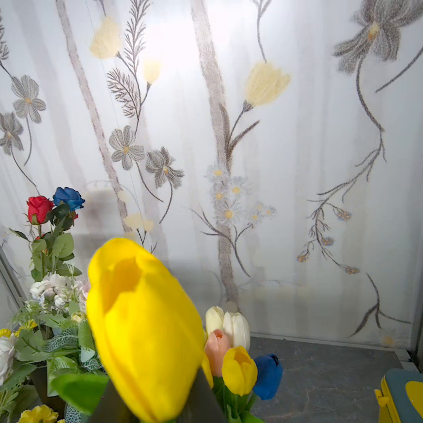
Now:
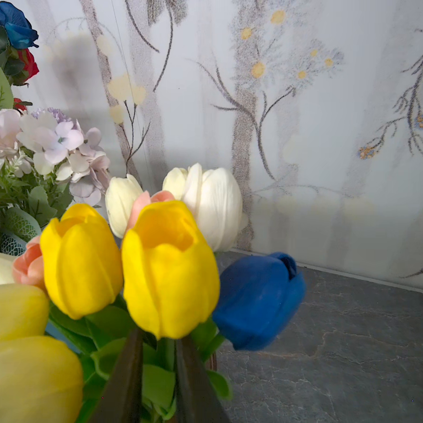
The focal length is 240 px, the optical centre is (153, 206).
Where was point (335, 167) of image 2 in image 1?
[286, 267]
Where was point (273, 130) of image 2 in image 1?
[244, 247]
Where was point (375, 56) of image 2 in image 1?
[291, 210]
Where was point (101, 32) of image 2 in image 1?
[121, 189]
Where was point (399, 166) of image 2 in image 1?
[322, 266]
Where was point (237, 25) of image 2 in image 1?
[212, 192]
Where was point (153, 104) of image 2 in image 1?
[159, 231]
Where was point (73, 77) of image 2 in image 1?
[95, 213]
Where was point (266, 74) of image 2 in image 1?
[234, 217]
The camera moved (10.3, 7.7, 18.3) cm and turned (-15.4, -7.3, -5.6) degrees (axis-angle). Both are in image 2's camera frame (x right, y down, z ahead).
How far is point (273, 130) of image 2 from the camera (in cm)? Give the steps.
Match in image 1: (244, 247)
Lens distortion: small, but non-square pixels can throw off triangulation
Depth ≈ 38.7 cm
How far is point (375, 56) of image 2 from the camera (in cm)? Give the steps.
Match in image 1: (291, 210)
Lens distortion: small, but non-square pixels can throw off triangulation
Depth ≈ 29.1 cm
